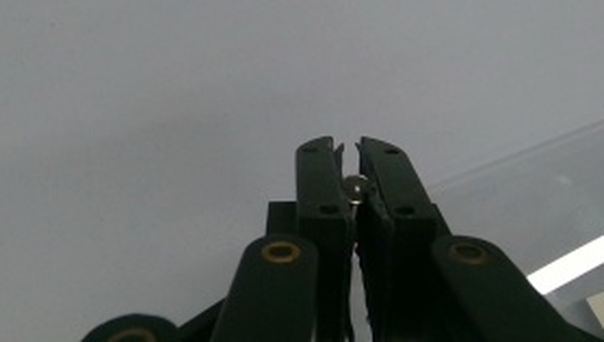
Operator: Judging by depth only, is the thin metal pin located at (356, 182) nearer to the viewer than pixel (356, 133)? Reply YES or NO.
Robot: YES
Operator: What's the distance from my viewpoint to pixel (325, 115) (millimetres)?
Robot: ~162 millimetres
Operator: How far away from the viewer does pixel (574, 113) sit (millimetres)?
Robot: ~170 millimetres
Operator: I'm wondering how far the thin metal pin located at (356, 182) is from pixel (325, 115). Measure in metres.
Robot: ~0.070 metres
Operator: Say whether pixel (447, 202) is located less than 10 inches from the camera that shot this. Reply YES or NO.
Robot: YES
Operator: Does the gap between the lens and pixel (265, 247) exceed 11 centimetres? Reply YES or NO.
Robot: NO
